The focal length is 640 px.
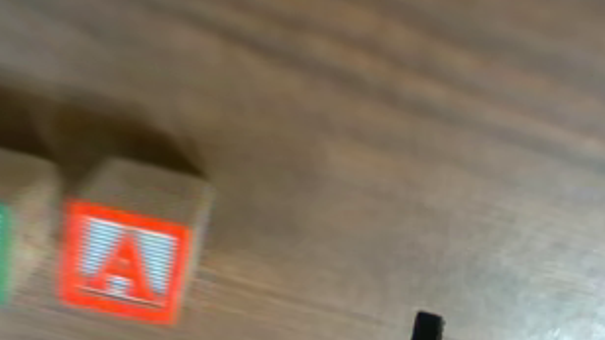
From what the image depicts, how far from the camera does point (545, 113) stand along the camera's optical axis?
174 mm

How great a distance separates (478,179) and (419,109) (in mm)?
28

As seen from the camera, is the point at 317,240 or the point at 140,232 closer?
the point at 140,232

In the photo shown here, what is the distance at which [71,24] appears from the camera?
0.560 feet

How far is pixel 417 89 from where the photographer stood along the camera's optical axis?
17.3 cm

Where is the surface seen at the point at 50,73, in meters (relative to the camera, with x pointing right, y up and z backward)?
(-0.068, 0.026, -0.176)

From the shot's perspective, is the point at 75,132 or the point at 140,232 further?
the point at 75,132

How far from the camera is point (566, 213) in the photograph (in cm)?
18.5

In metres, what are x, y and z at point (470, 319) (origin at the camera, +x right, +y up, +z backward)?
(0.053, -0.047, -0.200)

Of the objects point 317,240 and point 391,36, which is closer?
point 391,36

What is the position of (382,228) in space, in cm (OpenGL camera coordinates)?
(2.4, -1.7, -18.9)

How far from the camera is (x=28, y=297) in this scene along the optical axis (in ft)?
0.665

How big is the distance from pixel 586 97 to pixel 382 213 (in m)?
0.066

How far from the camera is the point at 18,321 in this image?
0.206 metres

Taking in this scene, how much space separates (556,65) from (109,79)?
12.2 cm

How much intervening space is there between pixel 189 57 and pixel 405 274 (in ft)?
0.296

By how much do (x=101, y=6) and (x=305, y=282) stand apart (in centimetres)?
9.8

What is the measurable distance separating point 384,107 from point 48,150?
0.313ft

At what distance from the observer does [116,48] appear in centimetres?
17.3

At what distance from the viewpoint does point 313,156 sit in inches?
7.15

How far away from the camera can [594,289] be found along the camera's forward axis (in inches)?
7.64
